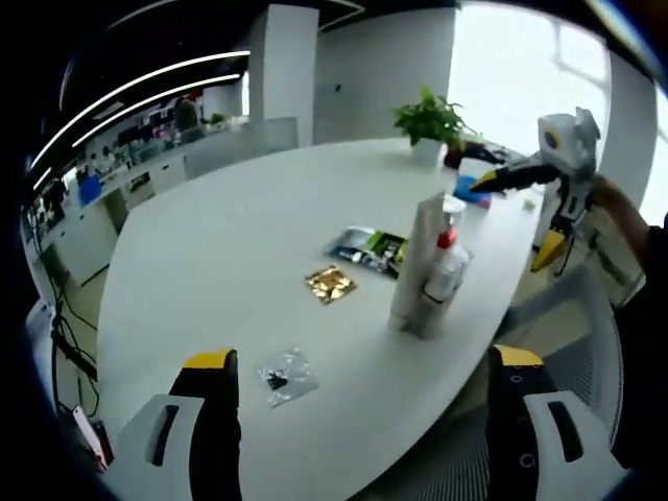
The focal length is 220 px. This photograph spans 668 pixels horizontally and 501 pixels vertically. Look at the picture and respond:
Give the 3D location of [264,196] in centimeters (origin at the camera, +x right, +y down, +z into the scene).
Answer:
(-26.6, -17.4, 58.6)

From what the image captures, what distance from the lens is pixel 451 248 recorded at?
234mm

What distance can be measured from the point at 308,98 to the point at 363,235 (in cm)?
277.0

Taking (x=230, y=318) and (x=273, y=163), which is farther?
(x=273, y=163)

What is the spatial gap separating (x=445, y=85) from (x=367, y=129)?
1.220 meters

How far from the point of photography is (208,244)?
40.9 centimetres

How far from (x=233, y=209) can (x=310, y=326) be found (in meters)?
0.430

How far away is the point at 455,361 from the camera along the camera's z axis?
246 mm

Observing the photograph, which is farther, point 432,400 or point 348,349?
point 348,349

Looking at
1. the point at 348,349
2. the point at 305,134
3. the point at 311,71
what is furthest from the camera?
the point at 305,134

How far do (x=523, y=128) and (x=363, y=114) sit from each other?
198.5 cm

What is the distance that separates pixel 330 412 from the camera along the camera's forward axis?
19.7cm

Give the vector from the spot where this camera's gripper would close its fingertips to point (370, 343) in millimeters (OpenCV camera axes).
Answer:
(20, 61, 145)

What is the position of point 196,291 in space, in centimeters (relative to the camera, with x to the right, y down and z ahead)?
(-27.8, 6.0, 30.9)

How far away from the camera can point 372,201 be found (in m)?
0.577

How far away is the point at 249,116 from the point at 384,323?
3.027 m

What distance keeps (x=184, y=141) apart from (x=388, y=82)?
10.626 ft

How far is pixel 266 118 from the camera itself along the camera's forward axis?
6.775ft

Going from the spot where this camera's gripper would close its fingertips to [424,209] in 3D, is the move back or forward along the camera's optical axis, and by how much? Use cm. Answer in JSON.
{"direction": "forward", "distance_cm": 4.4}

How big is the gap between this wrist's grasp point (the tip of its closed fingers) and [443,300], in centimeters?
13.6

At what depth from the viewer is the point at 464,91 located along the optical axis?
1595 mm

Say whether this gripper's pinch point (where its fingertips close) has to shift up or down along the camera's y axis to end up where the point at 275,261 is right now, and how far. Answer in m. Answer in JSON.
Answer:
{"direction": "up", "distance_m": 0.043}

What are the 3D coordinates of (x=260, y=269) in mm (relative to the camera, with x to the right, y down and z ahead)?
(-168, 22, 362)

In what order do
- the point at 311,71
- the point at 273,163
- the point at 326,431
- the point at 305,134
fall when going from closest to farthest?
the point at 326,431
the point at 273,163
the point at 311,71
the point at 305,134

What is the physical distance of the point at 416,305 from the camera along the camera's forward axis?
0.818ft

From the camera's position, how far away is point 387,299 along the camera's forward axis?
328 mm

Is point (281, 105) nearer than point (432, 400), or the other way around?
point (432, 400)
